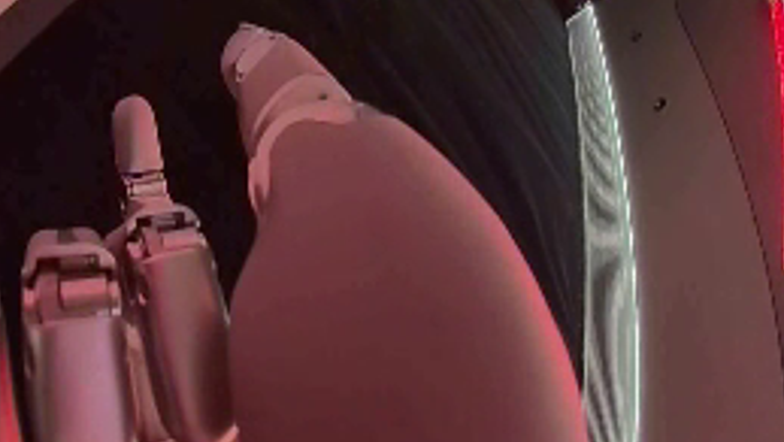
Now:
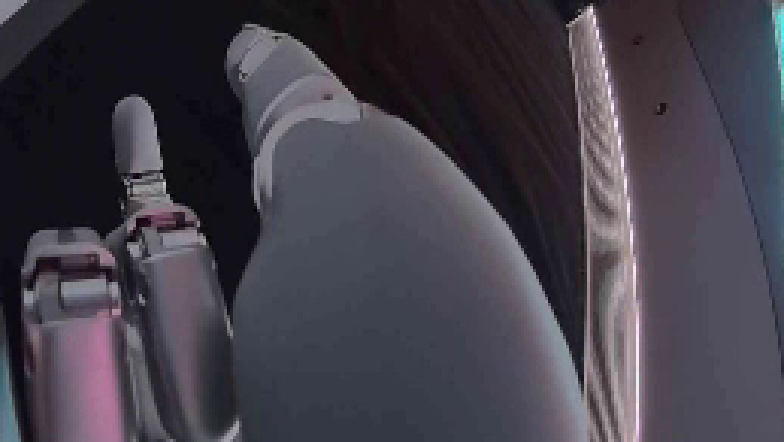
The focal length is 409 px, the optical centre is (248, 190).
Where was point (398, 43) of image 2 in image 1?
[395, 40]
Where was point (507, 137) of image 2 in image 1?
[505, 134]
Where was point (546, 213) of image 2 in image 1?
[545, 211]
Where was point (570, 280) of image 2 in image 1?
[569, 277]
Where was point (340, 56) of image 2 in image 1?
[337, 52]
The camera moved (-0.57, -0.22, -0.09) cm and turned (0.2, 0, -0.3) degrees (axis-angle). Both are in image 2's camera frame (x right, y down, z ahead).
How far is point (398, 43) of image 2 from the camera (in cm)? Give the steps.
Match in image 1: (395, 40)
Lens distortion: too large to triangulate
Depth ≈ 106.3 cm
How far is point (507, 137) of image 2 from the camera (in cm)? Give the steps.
Match in image 1: (505, 134)
Lens distortion: too large to triangulate
Depth ≈ 128.4 cm
